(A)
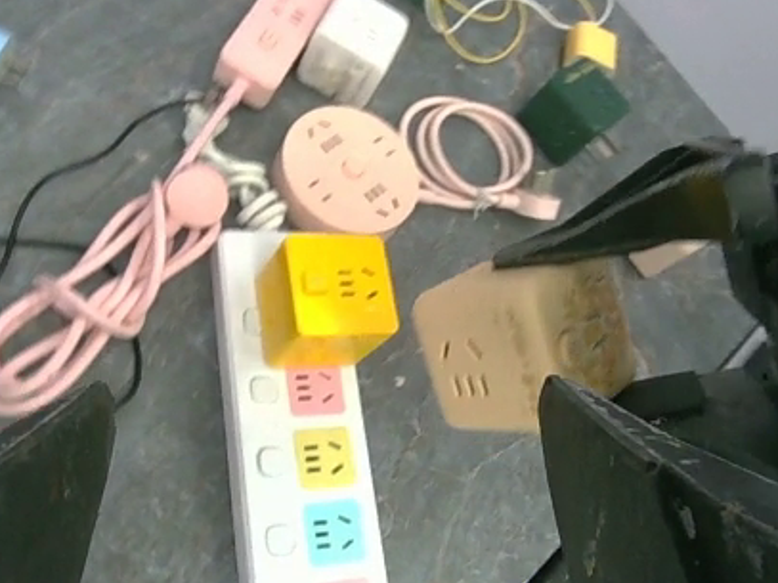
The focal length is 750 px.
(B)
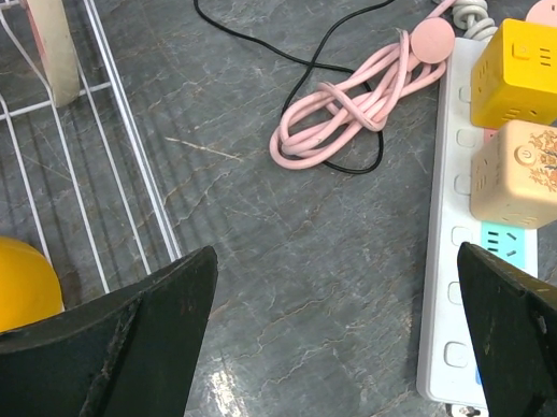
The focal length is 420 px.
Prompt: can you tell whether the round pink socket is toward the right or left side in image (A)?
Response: Left.

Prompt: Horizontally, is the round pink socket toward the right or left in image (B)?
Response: Right.

